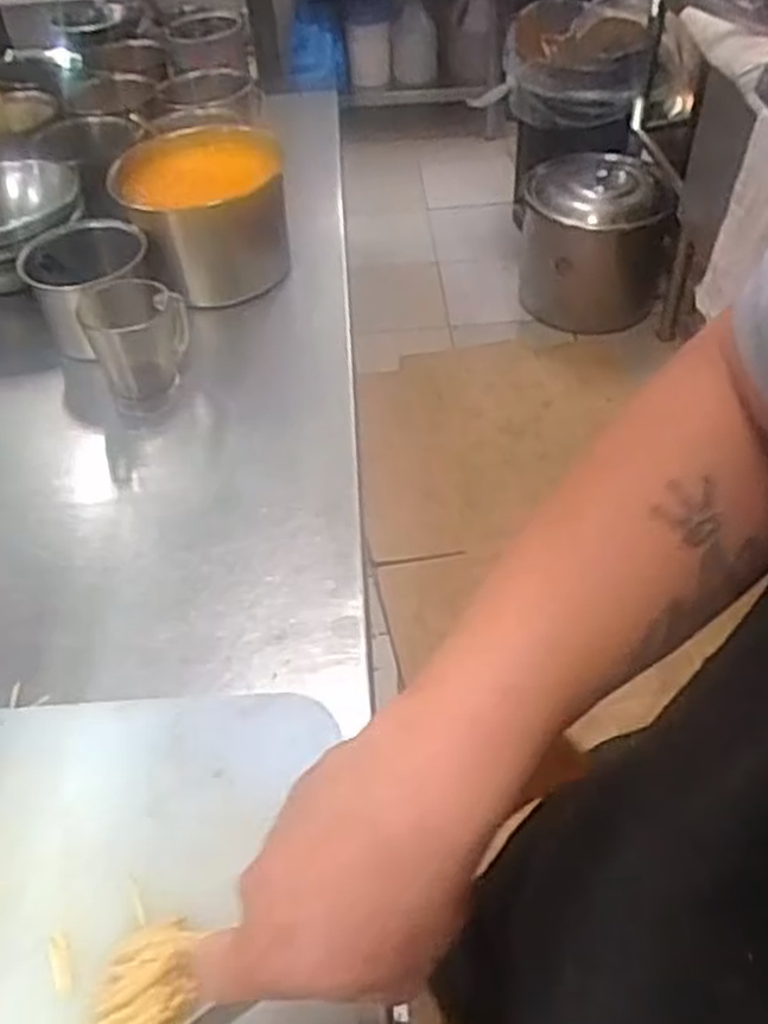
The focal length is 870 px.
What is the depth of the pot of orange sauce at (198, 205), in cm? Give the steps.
Edge pixels: (198, 125), (198, 309)
Physical size ≈ 18.7 cm
Size in the image = 309 - 125 = 184 px
Depth = focal length × physical size / size in the image = 870 × 18.7 / 184 = 88.4 cm
